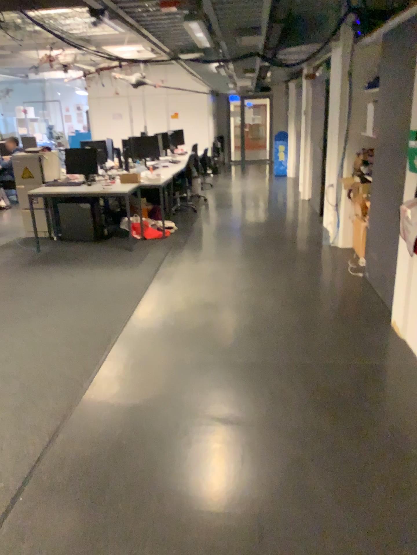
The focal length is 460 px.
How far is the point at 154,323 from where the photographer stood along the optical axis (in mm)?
3510

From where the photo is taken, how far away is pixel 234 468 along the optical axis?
6.63 ft

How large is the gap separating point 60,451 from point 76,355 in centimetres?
94

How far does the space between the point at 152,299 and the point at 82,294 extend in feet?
2.18

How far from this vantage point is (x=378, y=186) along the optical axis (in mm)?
3586

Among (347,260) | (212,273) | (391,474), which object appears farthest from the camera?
(347,260)

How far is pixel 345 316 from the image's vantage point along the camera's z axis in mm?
3488

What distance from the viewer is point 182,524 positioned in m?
1.75

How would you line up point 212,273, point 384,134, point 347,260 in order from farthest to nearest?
point 347,260 → point 212,273 → point 384,134

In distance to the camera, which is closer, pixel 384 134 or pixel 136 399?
pixel 136 399

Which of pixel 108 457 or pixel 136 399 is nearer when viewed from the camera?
pixel 108 457

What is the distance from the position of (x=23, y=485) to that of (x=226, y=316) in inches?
76.2

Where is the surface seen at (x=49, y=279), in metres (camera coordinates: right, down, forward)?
(-1.56, 0.08, 4.53)

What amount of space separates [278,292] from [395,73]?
189 centimetres

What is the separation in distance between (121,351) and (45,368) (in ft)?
1.61

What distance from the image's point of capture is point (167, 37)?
4.14 meters

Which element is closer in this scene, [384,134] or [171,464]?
[171,464]

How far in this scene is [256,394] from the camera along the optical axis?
256cm

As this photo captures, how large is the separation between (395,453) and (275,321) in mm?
1496

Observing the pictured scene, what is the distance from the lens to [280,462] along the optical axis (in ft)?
6.73

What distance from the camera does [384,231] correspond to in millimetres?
3627

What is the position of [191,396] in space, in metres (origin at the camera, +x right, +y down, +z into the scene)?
(-0.09, 0.70, 2.58)

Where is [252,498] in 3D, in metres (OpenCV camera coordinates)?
(0.18, 0.92, 1.85)
